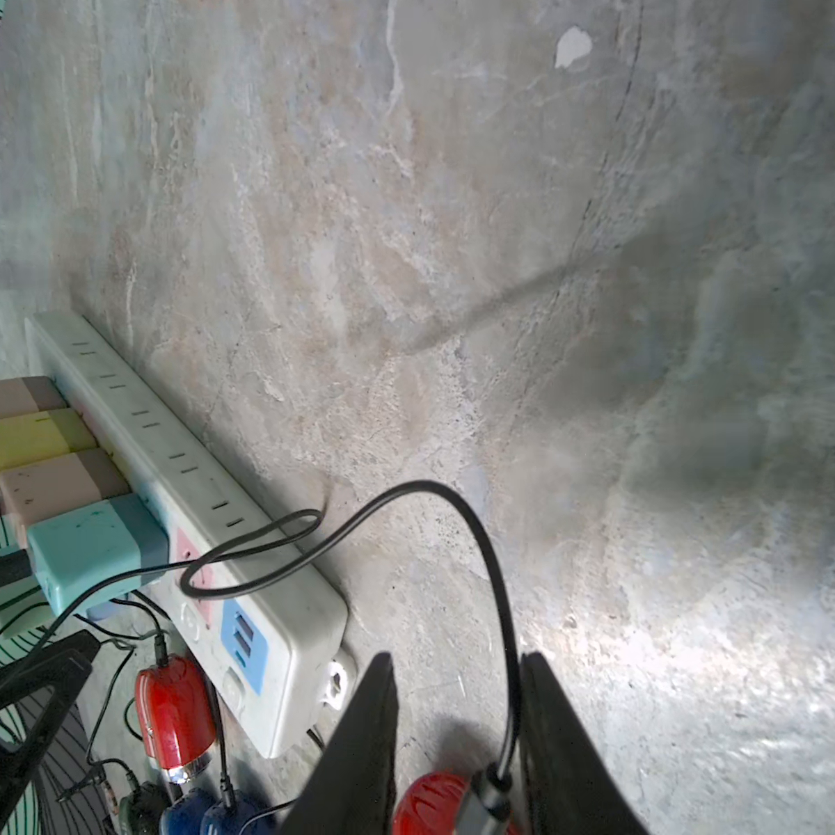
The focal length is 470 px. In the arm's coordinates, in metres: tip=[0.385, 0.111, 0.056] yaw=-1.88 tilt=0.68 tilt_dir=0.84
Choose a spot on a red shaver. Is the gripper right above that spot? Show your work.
Red shaver: pixel (431, 804)
Going straight down, the gripper lands at: (558, 569)
Offset right in the picture: about -0.035 m
Offset up in the picture: about -0.089 m
Picture right, in the arm's axes = (cos(yaw), sin(yaw)) = (cos(-1.88), sin(-1.88)) = (-0.304, -0.953)
Picture up, in the arm's axes = (-sin(yaw), cos(yaw)) = (0.953, -0.304)
Move = offset right * picture right + offset up * picture up = -0.035 * (-0.304, -0.953) + (-0.089) * (0.953, -0.304) = (-0.074, 0.060) m
New position = tip + move = (0.385, 0.111) + (-0.074, 0.060) = (0.311, 0.171) m
Distance to move = sqrt((-0.074)^2 + 0.060^2) = 0.095 m
Lined up (within 0.02 m)? 0.095 >= 0.02, so no
